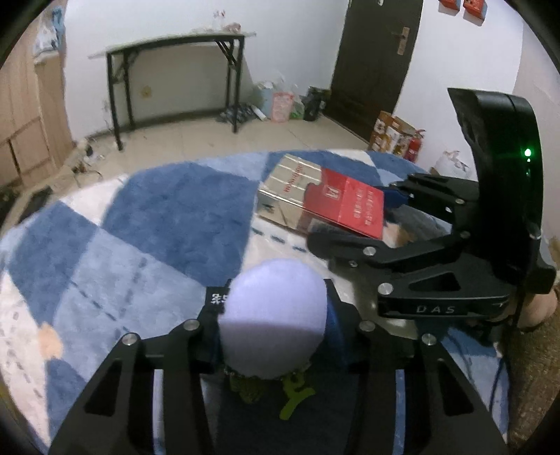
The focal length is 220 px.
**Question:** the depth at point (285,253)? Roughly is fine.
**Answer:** 144 mm

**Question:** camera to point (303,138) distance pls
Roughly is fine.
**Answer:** 1532 mm

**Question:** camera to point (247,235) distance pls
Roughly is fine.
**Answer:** 149 mm

